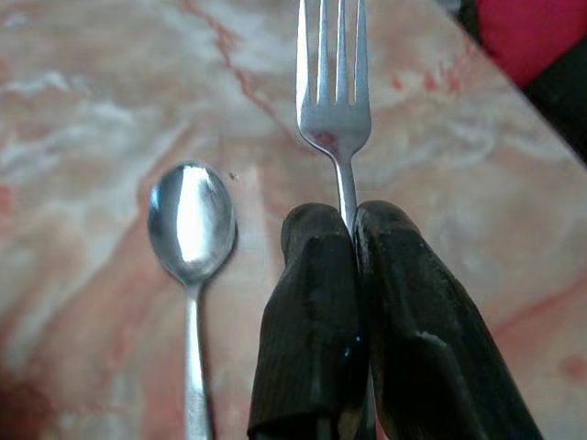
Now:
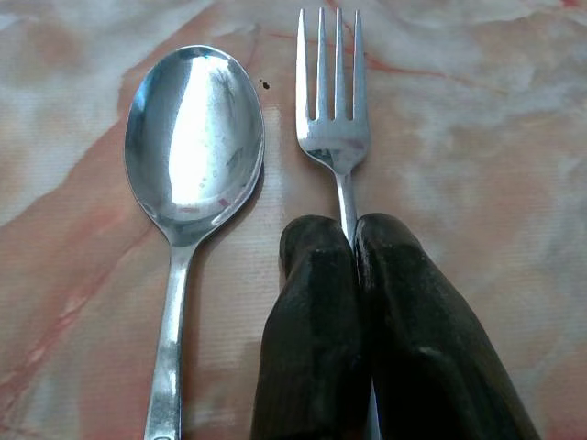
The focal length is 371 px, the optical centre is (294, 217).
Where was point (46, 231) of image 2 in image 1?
[103, 290]
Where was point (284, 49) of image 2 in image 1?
[242, 150]
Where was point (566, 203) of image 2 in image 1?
[434, 223]
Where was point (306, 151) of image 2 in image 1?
moved
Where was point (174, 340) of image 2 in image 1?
[195, 341]
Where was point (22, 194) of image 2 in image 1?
[84, 269]
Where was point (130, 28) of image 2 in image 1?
[137, 151]
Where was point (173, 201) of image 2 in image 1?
[183, 259]
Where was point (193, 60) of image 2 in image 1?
[183, 171]
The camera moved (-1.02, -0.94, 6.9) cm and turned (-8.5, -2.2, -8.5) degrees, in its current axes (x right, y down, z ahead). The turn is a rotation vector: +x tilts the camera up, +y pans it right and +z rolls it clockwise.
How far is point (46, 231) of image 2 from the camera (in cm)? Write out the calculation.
Match in image 1: (103, 290)
Lens distortion: small
With the camera's turn undone = (103, 290) rotated by (8.5, 2.2, 8.5) degrees = (118, 207)
Disparity in x = 118 - 46 = 72 px
Pixels from centre = 118 - 294 = -176 px
Depth = (focal length * move right - pixels from centre * move ahead) / disparity = (371 * (-1.02) - (-176) * 6.9) / 72 = (-378.42 - (-1214.4)) / 72 = 835.98 / 72 = 11.6 cm
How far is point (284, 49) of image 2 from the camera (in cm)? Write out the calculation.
Match in image 1: (242, 150)
Lens distortion: small
With the camera's turn undone = (242, 150) rotated by (8.5, 2.2, 8.5) degrees = (270, 85)
Disparity in y = 85 - 49 = 36 px
Pixels from centre = 85 - 217 = -132 px
Depth = (focal length * move down - pixels from centre * move ahead) / disparity = (371 * (-0.94) - (-132) * 6.9) / 36 = (-348.74 - (-910.8)) / 36 = 562.06 / 36 = 15.6 cm
